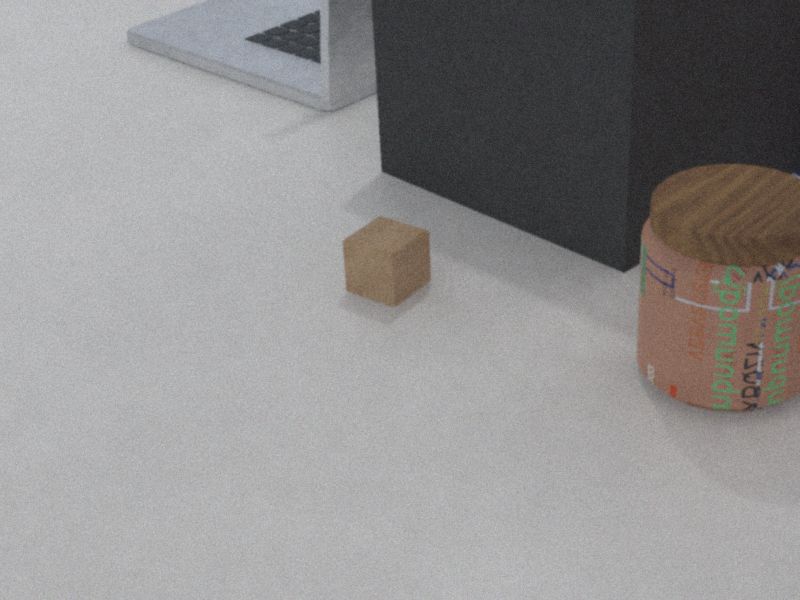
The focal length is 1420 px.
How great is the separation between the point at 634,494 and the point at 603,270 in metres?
0.201

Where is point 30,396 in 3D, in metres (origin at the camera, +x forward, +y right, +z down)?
(0.720, -0.188, 0.049)

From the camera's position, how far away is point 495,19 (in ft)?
2.605

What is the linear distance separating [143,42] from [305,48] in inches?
5.48

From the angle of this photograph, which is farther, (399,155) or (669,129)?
(399,155)

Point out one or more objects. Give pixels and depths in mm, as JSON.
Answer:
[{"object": "jar", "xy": [722, 288], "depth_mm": 640}]

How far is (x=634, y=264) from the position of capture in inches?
31.57

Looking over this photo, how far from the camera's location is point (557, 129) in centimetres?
79.2

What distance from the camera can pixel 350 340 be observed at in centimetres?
75.1

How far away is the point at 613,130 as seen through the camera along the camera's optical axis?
0.761m

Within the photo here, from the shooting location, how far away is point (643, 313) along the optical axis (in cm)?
68.6

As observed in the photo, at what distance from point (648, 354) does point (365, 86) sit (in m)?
0.409

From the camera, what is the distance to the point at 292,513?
0.630 meters

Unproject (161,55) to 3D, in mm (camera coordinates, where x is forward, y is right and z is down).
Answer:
(1127, -190, -194)

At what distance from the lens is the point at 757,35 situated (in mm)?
809

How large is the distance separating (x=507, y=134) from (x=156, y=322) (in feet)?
0.750
